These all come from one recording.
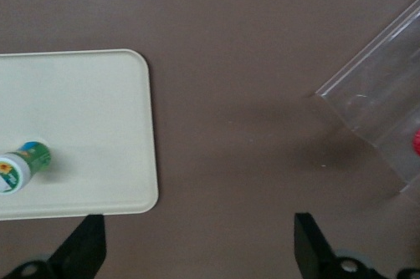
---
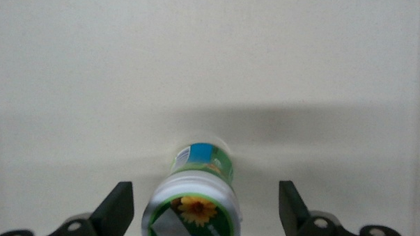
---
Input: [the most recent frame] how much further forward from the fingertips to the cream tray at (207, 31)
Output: Approximately 0.074 metres.
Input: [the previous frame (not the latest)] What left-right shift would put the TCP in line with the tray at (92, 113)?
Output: Left by 0.195 metres.
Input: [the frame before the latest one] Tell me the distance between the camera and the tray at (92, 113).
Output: Approximately 0.506 metres.
